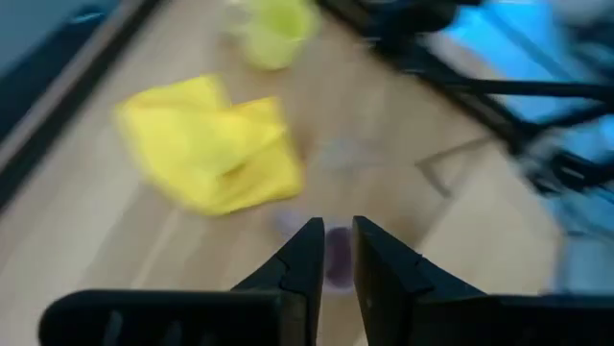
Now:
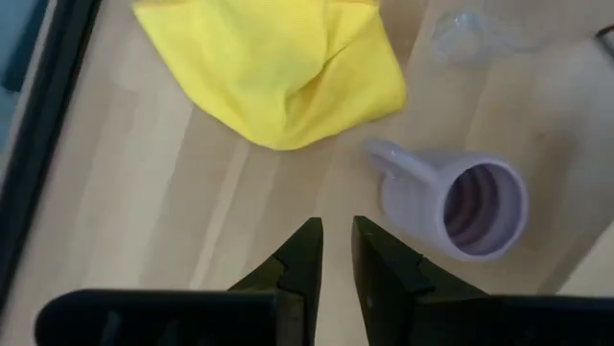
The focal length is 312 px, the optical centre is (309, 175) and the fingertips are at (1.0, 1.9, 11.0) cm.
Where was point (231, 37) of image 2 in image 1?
[183, 134]
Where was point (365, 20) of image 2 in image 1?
[276, 136]
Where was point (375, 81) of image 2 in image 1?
[280, 174]
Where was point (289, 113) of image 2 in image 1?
[218, 187]
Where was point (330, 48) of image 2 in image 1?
[250, 149]
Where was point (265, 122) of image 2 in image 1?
[200, 190]
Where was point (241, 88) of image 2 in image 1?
[185, 167]
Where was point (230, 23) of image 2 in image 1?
[184, 125]
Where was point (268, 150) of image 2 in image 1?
[197, 215]
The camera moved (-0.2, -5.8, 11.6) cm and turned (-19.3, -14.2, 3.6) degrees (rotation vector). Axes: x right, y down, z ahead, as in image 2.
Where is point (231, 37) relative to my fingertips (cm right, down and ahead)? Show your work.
Match in image 1: (183, 134)
Lens distortion: small
Without the rotation = (183, 134) rotated by (19.3, 14.2, -3.6) degrees = (253, 31)
Parallax in x = 253 − 231 = 22 px
Pixels from centre = 253 − 309 = -56 px
Depth = (focal length × move right − pixels from centre × move ahead) ÷ parallax = (312 × (-0.2) − (-56) × 11.6) ÷ 22 = (-62.4 − (-649.6)) ÷ 22 = 587.2 ÷ 22 = 26.7 cm
Right of the camera ≈ -6.8 cm
Down from the camera ≈ -12.0 cm
From the fingertips = (right, down, depth) − fingertips = (-6.8, -12.0, 26.7) − (1.0, 1.9, 11.0) = (-7.8, -13.9, 15.7) cm
If I closed now, would that point be between the fingertips? no
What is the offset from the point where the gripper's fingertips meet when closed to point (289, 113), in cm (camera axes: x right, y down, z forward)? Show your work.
Match in image 1: (218, 187)
Lens distortion: small
Without the rotation = (218, 187) rotated by (19.3, 14.2, -3.6) degrees = (294, 84)
Parallax in y = 84 − 113 = -29 px
Pixels from centre = 84 − 175 = -91 px
Depth = (focal length × move down − pixels from centre × move ahead) ÷ parallax = (312 × (-5.8) − (-91) × 11.6) ÷ (-29) = (-1809.6 − (-1055.6)) ÷ (-29) = -754 ÷ (-29) = 26.0 cm
Right of the camera = (x − centre x) × depth ÷ focal length = (289 − 309) × 26.0 ÷ 312 = -1.7 cm
Down from the camera = (y − centre y) × depth ÷ focal length = (113 − 175) × 26.0 ÷ 312 = -5.2 cm
From the fingertips = (right, down, depth) − fingertips = (-1.7, -5.2, 26.0) − (1.0, 1.9, 11.0) = (-2.7, -7.1, 15.0) cm
If I closed now, would that point be between the fingertips? no
